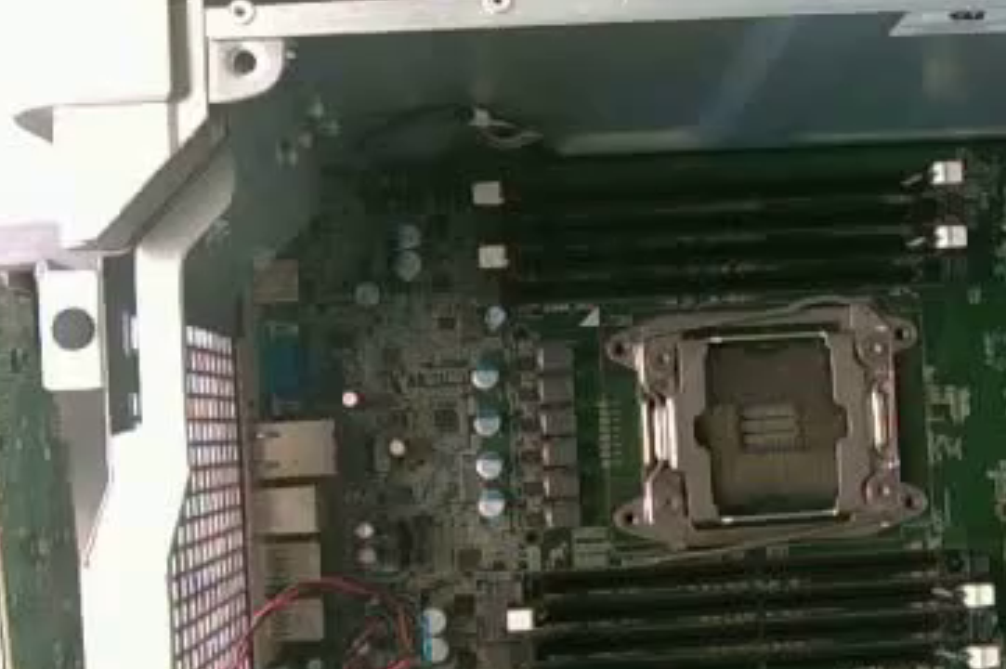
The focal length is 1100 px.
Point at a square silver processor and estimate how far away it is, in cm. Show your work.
Pixel: (767, 405)
Edges: (644, 433), (895, 416)
Span in pixels = √((895 - 644)² + (433 - 416)²) = 252 px
True span ≈ 8.2 cm
Depth = focal length · true span / span in pixels = 1100 · 8.2 / 252 = 35.8 cm
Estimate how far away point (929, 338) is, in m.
0.364
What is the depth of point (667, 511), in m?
0.357
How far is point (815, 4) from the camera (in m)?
0.215
